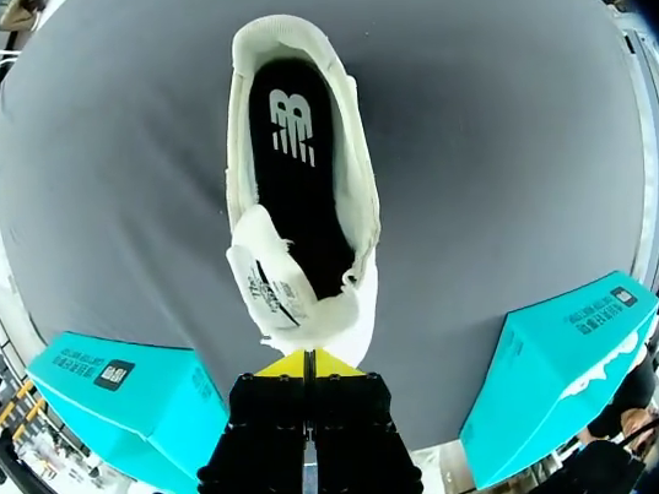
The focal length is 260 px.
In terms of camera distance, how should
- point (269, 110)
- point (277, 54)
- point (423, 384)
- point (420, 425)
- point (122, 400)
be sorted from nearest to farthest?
point (277, 54) → point (269, 110) → point (122, 400) → point (423, 384) → point (420, 425)

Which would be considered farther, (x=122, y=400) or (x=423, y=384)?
(x=423, y=384)

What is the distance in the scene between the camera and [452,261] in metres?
0.244

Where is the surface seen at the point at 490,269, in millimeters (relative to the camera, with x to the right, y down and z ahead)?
(179, 24, 248)

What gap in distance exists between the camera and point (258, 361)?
0.282m

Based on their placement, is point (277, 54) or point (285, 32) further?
point (277, 54)

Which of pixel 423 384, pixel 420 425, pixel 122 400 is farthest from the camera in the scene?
pixel 420 425

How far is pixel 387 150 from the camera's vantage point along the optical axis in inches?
8.27

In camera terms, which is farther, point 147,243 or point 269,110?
point 147,243

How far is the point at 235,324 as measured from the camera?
0.265 metres

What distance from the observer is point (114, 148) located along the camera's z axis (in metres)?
0.198

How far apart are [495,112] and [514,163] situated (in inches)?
2.25

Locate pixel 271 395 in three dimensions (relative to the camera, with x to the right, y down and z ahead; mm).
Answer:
(-17, 46, 69)

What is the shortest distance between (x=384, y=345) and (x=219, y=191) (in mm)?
238

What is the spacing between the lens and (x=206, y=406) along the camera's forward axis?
0.872 ft

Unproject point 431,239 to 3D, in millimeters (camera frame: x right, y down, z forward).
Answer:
(98, -7, 236)

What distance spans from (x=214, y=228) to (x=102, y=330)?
0.968 feet

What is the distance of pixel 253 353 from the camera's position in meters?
0.278

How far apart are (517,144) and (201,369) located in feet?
1.497

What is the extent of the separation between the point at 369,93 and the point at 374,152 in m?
0.053

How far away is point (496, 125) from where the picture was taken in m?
0.199

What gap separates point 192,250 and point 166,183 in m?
0.074

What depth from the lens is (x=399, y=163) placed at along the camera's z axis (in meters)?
0.214
